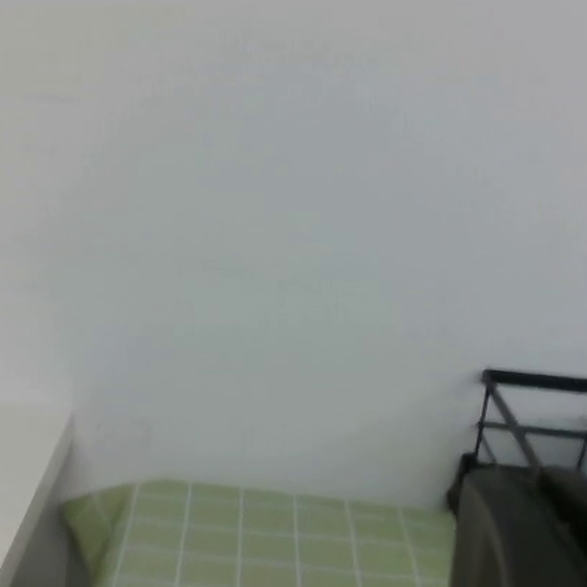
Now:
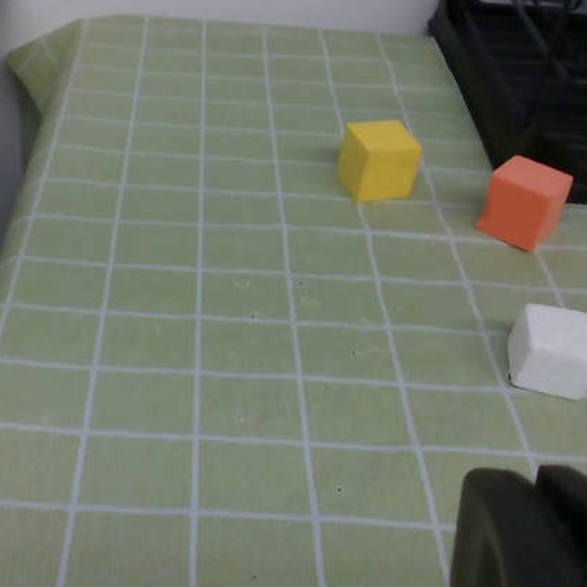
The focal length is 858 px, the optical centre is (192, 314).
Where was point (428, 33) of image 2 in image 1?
[447, 508]
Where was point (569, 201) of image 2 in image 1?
out of view
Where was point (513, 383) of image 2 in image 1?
out of view
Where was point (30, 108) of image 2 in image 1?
[78, 559]
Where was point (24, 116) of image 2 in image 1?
[72, 562]
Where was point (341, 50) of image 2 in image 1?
[366, 529]
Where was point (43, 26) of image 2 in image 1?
[97, 484]
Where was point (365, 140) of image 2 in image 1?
out of view
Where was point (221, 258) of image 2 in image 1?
out of view
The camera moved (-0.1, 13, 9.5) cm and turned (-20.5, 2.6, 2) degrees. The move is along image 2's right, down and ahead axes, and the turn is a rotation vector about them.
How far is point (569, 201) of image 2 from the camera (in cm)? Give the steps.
In image 1: out of view, so can't triangulate
Estimated depth ≈ 56.6 cm
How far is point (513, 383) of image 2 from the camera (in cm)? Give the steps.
In image 1: out of view, so can't triangulate
Estimated depth ≈ 42.5 cm
